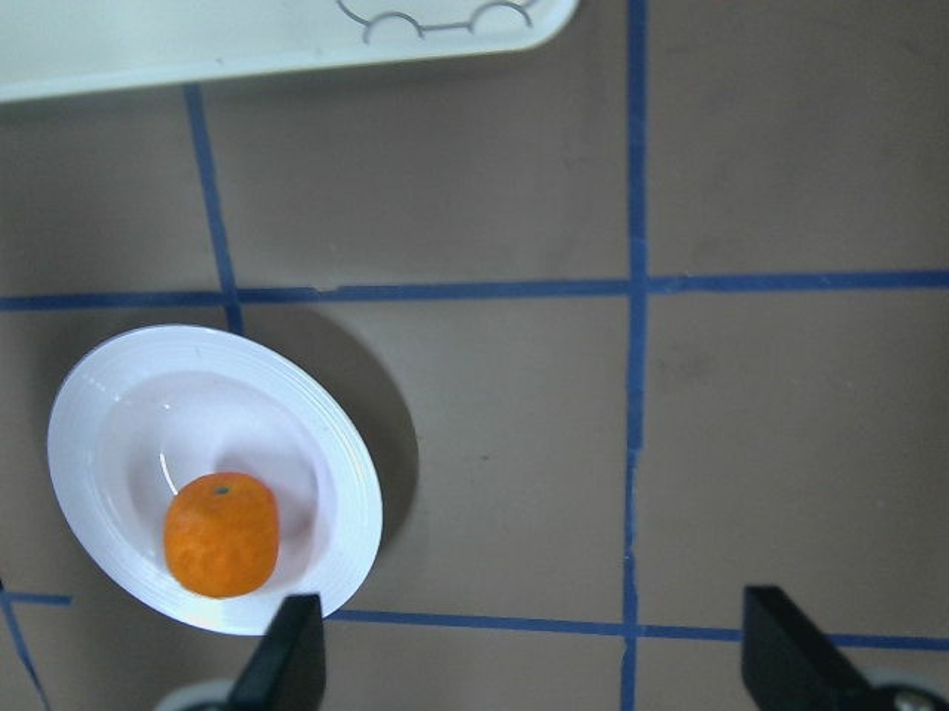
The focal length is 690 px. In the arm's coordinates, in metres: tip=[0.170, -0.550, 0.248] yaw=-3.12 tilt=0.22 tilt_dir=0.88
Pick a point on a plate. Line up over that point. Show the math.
Plate: pixel (166, 406)
Going straight down, the gripper lands at: (560, 334)
Gap right in the picture ≈ -0.248 m
Gap up in the picture ≈ -0.046 m
Picture right, in the arm's axes = (cos(yaw), sin(yaw)) = (cos(-3.12), sin(-3.12)) = (-1.000, -0.022)
Picture up, in the arm's axes = (-sin(yaw), cos(yaw)) = (0.022, -1.000)
Move = gap right × picture right + gap up × picture up = -0.248 × (-1.000, -0.022) + (-0.046) × (0.022, -1.000) = (0.247, 0.051) m
Target = tip + move = (0.170, -0.550) + (0.247, 0.051) = (0.417, -0.499) m
Distance to move = √(0.247² + 0.051²) = 0.252 m
Lined up already (within 0.02 m)? 0.252 ≥ 0.02, so no
